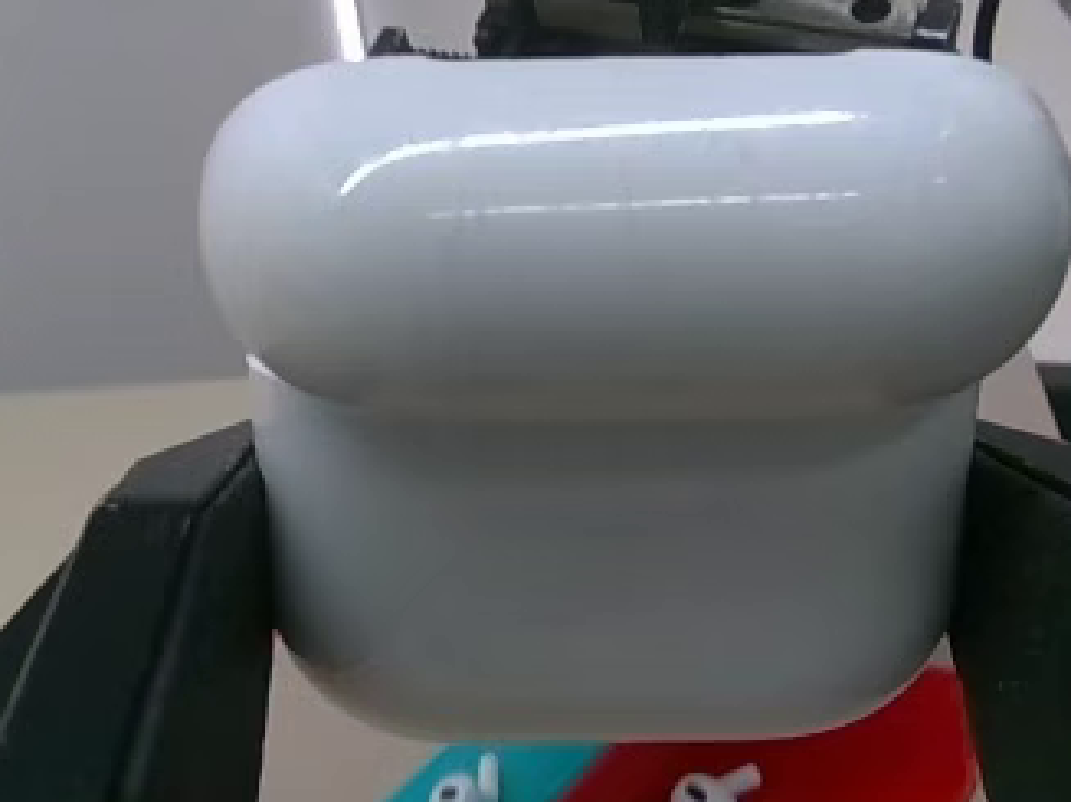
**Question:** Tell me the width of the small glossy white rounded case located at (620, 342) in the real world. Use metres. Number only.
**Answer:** 0.046

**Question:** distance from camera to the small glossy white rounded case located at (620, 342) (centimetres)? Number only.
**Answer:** 7.4

